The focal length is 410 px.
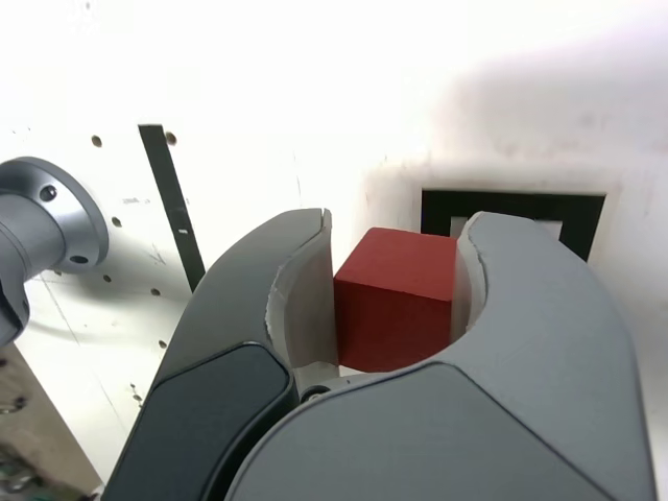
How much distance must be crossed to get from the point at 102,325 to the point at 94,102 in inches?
9.19

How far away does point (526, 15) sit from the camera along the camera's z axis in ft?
0.613

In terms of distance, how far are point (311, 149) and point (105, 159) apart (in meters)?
0.163

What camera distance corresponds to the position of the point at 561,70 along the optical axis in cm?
19.4

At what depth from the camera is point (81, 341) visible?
43.9 cm

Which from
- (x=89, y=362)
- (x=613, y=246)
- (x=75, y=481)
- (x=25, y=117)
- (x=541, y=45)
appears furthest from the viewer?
(x=75, y=481)

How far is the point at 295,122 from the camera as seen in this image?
245 mm

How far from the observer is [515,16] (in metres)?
0.188

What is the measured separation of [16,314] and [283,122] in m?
0.234

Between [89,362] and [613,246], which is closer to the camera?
[613,246]

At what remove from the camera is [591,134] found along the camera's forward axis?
0.670ft

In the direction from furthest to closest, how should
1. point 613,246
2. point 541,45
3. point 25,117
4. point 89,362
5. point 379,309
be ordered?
point 89,362 → point 25,117 → point 613,246 → point 541,45 → point 379,309

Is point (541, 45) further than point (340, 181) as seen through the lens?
No

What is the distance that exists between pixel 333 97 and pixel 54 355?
45.4 centimetres

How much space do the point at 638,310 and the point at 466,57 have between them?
0.184 metres

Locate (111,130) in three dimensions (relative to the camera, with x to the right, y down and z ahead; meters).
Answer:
(-0.155, -0.085, 0.286)

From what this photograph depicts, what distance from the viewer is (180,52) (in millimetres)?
242

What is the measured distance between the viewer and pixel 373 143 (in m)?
0.238

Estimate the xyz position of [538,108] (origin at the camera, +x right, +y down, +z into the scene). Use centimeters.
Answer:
(10.5, -7.3, 20.5)

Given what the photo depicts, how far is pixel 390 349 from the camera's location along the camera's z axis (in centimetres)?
12.4

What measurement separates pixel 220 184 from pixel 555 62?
0.687ft

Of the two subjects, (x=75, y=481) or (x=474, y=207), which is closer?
(x=474, y=207)

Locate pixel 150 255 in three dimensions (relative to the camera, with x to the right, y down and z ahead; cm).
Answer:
(-15.0, 0.3, 33.9)
